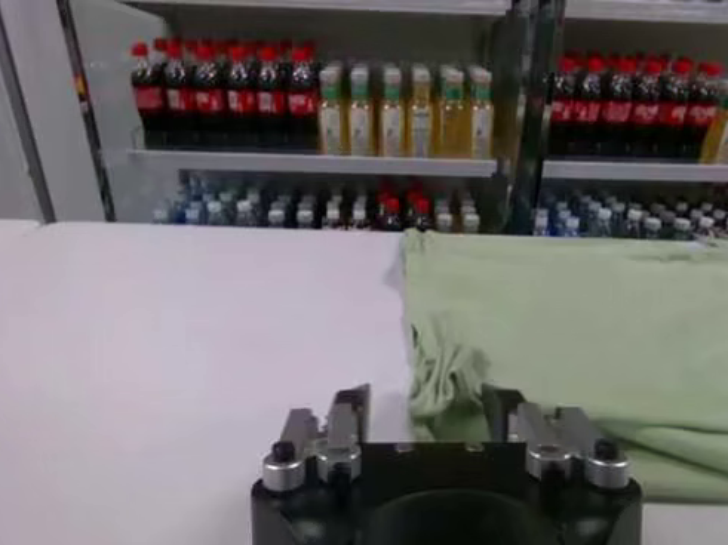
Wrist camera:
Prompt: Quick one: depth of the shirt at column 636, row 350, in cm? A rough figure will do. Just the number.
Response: 33

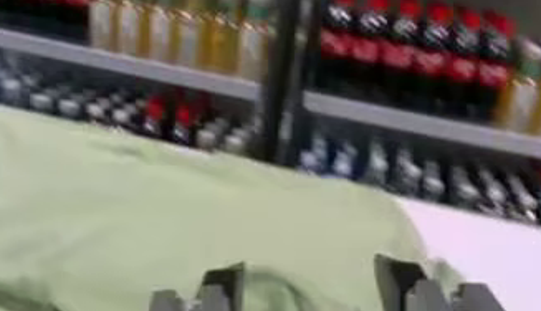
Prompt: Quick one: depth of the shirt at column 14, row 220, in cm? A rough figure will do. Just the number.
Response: 38

